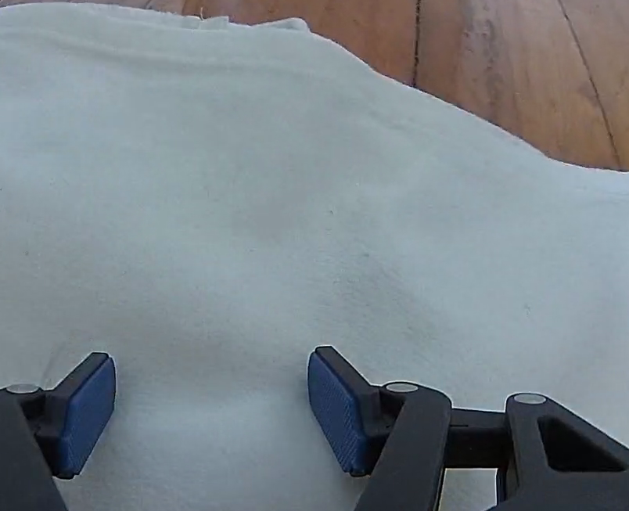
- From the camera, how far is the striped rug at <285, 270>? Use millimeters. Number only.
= striped rug not visible
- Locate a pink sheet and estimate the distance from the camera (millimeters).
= not visible
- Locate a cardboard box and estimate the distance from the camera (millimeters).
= not in frame
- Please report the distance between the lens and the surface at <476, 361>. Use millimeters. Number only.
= 147
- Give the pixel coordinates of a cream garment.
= <181, 176>
